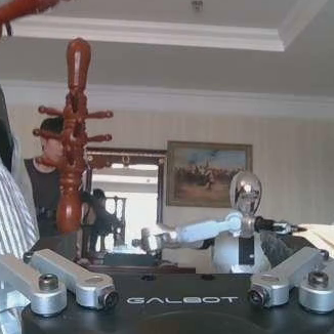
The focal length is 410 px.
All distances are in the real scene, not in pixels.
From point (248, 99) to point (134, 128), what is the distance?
1.163 meters

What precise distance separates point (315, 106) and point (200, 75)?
1.304m

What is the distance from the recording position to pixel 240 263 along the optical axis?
1905mm

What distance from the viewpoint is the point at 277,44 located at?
303.5 centimetres

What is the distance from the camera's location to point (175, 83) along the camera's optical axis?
12.310ft

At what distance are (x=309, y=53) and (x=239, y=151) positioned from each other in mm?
1155

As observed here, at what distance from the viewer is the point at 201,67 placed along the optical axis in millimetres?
3377

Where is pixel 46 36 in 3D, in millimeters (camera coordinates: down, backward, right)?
(-952, -2858, -876)

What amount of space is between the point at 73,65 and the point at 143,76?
2.262m

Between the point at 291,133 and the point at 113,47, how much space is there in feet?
6.491

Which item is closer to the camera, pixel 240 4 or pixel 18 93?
pixel 240 4

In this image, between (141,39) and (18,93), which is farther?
(18,93)

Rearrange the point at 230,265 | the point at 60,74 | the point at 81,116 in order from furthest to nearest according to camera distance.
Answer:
the point at 60,74, the point at 230,265, the point at 81,116

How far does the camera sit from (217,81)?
12.084ft

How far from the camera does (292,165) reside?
3.946 m

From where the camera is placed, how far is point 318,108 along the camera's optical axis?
13.351 feet

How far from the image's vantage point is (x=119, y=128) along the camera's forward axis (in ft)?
12.588

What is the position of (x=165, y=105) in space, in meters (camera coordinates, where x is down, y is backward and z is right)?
(-0.606, -3.917, -0.016)

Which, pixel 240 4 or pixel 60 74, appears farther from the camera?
pixel 60 74

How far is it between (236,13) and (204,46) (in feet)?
1.123

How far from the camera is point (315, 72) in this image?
3.450 m

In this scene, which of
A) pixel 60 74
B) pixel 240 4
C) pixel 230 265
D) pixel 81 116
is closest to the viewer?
pixel 81 116

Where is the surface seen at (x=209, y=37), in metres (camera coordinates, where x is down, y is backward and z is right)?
(-0.968, -2.984, 0.316)
